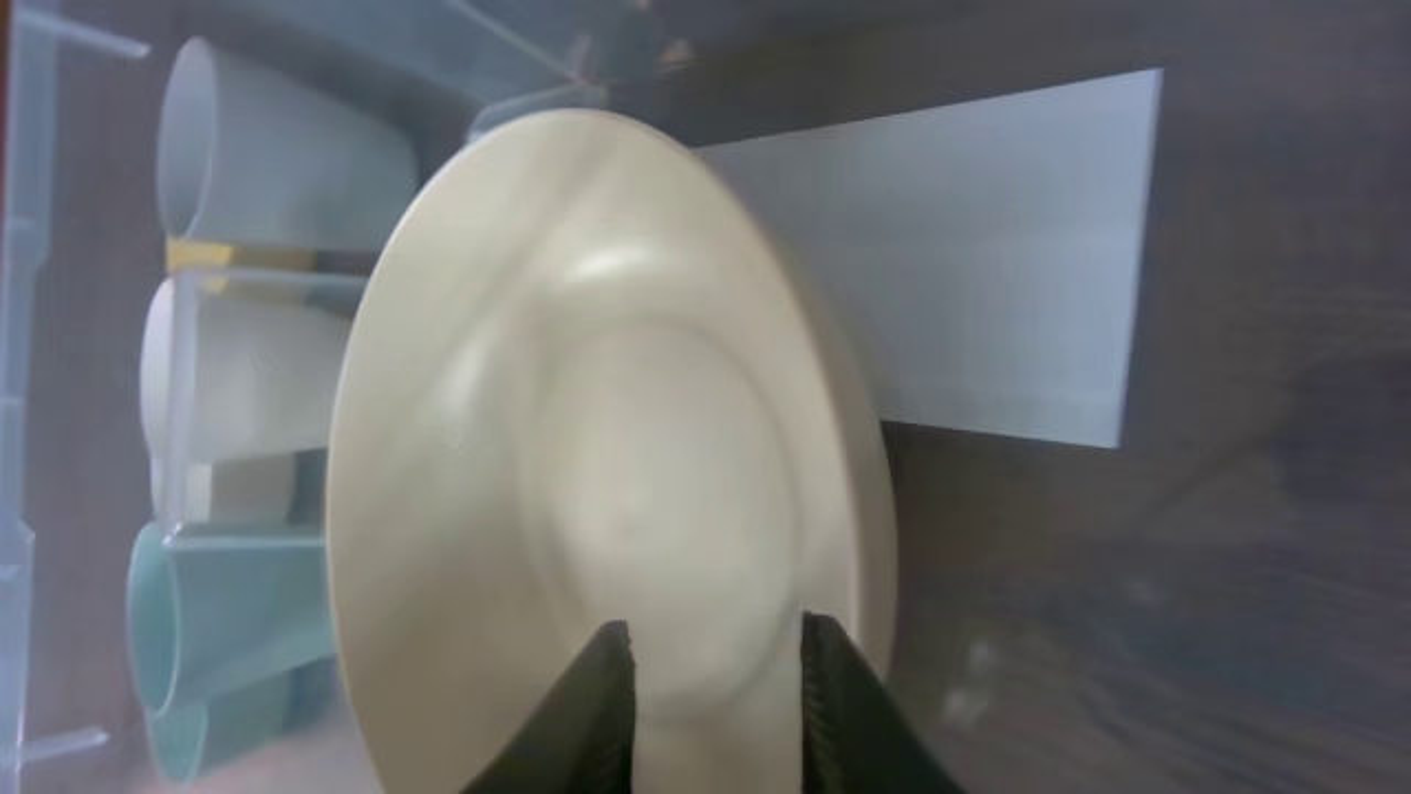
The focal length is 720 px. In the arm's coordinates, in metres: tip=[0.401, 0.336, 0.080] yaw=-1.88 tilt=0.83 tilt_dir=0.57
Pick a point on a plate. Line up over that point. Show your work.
Plate: at (609, 462)
Spot straight below the gripper: (946, 571)
Error right in the image: about -0.103 m
Error up in the image: about 0.022 m
Image right, in the arm's axes = (cos(yaw), sin(yaw)) = (cos(-1.88), sin(-1.88)) = (-0.304, -0.953)
Image up, in the arm's axes = (-sin(yaw), cos(yaw)) = (0.953, -0.304)
Move = error right * image right + error up * image up = -0.103 * (-0.304, -0.953) + 0.022 * (0.953, -0.304) = (0.052, 0.091) m
Goal = tip + move = (0.401, 0.336) + (0.052, 0.091) = (0.453, 0.427) m
Length of the move = sqrt(0.052^2 + 0.091^2) = 0.105 m
Lined up before moving (within 0.02 m)? 0.105 >= 0.02, so no
